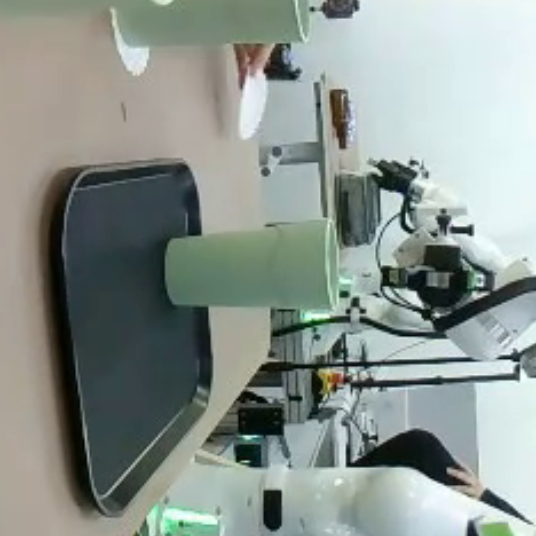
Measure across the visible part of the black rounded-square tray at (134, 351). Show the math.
Physical size ≈ 26.3 cm
Opposite edges: (119, 166), (145, 481)
Size in pixels = √((145 - 119)² + (481 - 166)²) = 316 px
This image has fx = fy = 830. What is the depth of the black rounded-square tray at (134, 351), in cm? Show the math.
Depth = focal length × physical size / size in pixels = 830 × 26.3 / 316 = 69.1 cm
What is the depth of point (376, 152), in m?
3.675
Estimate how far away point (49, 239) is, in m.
0.554
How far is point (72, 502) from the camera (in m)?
0.560
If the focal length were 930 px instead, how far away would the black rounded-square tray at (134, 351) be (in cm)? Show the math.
Depth = focal length × physical size / size in pixels = 930 × 26.3 / 316 = 77.4 cm
